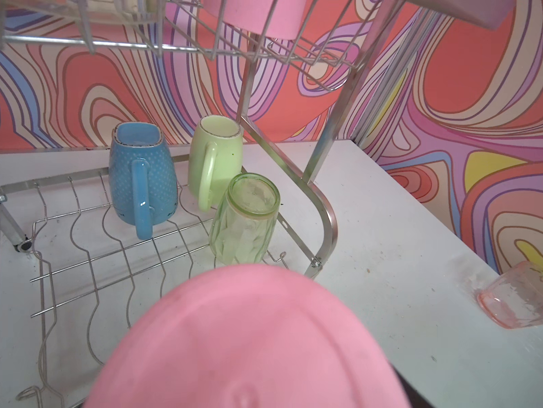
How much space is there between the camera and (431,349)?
36.0cm

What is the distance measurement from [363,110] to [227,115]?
47.6 cm

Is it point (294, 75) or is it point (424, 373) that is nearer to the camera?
point (424, 373)

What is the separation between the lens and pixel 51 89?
36.1 cm

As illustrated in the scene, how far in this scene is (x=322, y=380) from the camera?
1.68 inches

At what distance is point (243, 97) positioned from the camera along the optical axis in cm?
33.6

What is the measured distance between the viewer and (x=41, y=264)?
0.873 ft

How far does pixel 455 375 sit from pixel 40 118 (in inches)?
30.26

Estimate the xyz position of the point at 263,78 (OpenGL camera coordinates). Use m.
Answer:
(-0.021, 0.281, -0.542)

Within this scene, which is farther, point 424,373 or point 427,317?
point 427,317

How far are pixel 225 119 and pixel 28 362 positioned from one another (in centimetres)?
33.1

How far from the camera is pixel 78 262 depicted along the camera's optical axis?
28.2 centimetres

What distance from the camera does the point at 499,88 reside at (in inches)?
21.00

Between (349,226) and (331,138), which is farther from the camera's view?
(349,226)

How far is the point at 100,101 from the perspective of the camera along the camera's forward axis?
0.408 meters

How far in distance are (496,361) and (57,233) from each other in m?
0.675

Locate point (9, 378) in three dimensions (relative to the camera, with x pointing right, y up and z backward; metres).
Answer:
(-0.250, -0.155, -0.200)

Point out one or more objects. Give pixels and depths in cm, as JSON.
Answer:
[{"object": "blue mug", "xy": [141, 184], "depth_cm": 23.2}, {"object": "pale-green mug", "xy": [215, 159], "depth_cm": 28.9}]
